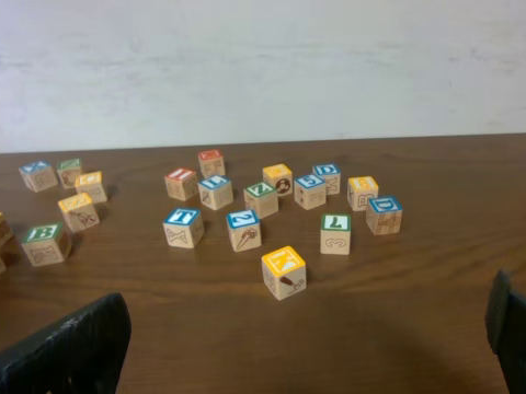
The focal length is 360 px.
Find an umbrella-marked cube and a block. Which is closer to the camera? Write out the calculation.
Umbrella-marked cube: at (260, 193), depth ≈ 41.3 cm
Block: at (282, 262), depth ≈ 31.0 cm
Compare the depths: 31.0 < 41.3
Closer: block
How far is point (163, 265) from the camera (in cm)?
35.4
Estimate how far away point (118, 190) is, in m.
0.482
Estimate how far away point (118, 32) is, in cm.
51.8
